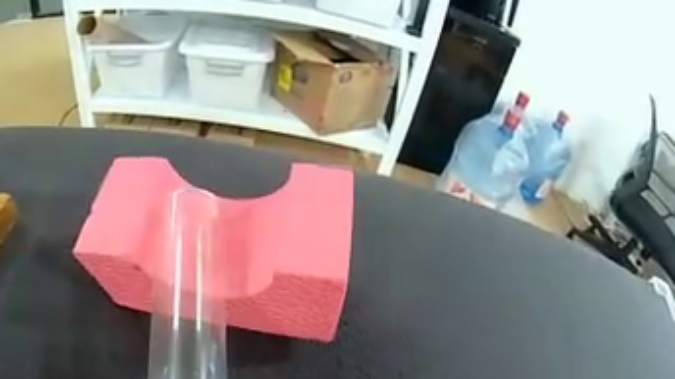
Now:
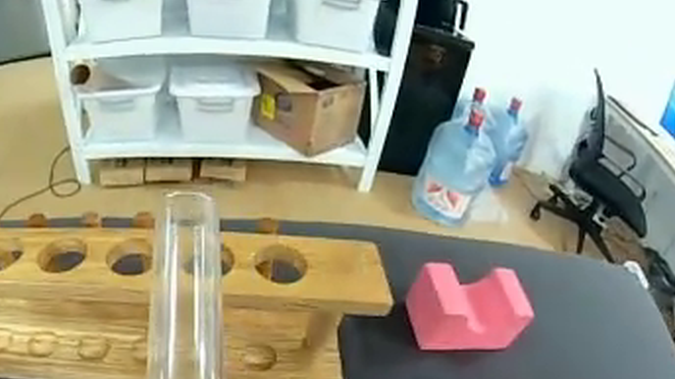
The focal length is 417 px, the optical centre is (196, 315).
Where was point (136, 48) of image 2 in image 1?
[146, 2]
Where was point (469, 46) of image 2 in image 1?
[515, 42]
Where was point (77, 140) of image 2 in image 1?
[84, 92]
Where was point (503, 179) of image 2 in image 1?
[538, 197]
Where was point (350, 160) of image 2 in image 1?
[370, 145]
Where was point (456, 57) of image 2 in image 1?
[499, 53]
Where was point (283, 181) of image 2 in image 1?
[293, 155]
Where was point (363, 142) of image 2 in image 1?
[387, 128]
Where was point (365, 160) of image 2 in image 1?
[386, 146]
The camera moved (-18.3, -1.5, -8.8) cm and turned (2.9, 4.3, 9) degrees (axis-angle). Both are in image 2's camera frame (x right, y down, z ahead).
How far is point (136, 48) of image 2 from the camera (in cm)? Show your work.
In image 1: (146, 2)
Lens distortion: too large to triangulate
Depth ~ 110.8 cm
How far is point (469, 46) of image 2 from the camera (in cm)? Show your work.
In image 1: (515, 42)
Lens distortion: too large to triangulate
Depth ~ 106.8 cm
